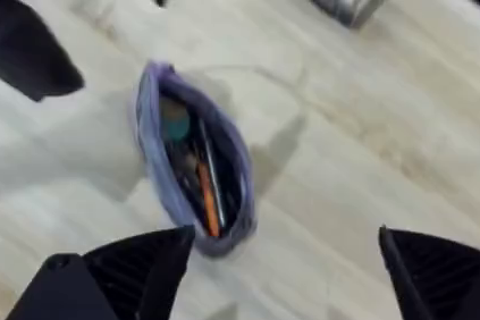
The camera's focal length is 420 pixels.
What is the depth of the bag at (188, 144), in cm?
44.7
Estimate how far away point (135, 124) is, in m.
0.51
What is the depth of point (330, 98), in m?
0.56
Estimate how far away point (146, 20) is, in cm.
54.6
